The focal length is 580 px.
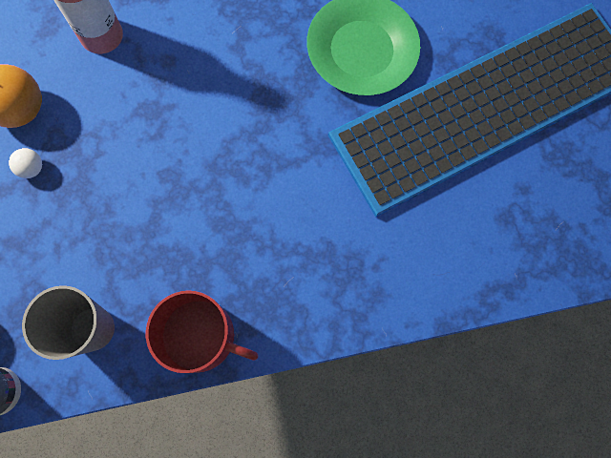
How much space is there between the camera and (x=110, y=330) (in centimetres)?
69.0

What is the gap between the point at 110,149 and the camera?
77.0 cm

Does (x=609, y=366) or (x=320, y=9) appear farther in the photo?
(x=609, y=366)

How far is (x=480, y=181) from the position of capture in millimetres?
778

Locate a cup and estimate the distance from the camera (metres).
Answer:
(66, 323), 0.697 metres

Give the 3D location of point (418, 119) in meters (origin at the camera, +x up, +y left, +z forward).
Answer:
(0.147, -0.152, 0.777)

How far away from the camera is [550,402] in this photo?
1.456 meters

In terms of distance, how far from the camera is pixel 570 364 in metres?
1.479

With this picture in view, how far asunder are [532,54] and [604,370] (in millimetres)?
1009

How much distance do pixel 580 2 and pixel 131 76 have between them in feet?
2.154

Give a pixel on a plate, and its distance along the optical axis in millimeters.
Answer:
[363, 45], 815 millimeters

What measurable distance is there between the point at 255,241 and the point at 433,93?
0.314 m

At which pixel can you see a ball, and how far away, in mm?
[25,163], 724 mm

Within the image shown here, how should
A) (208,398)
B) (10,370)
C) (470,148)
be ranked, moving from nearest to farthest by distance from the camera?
(10,370), (470,148), (208,398)

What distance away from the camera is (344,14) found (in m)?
0.819

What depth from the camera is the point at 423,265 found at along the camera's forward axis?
0.748 metres

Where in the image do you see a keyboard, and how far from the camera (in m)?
(477, 110), 0.784 m

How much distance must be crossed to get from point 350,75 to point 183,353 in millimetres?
432

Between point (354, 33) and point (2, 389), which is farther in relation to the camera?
point (354, 33)

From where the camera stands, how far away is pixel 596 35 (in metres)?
0.817

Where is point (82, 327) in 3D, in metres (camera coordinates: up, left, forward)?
(-0.121, 0.274, 0.711)
